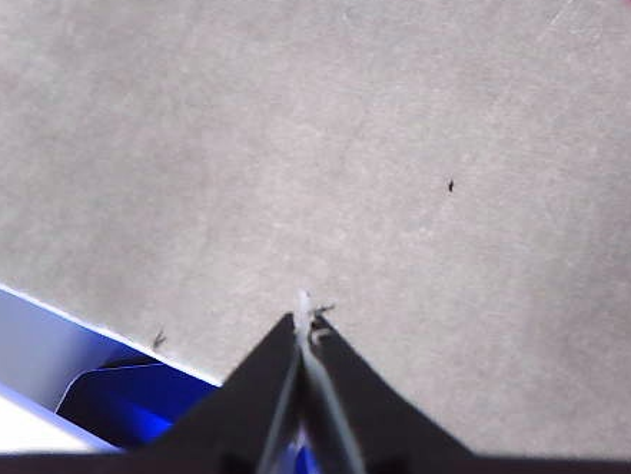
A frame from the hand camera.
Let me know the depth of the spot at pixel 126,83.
0.359 meters
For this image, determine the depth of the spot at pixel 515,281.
0.302 meters
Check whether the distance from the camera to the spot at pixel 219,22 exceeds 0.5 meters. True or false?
False
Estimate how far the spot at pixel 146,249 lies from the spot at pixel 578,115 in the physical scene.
0.226 meters
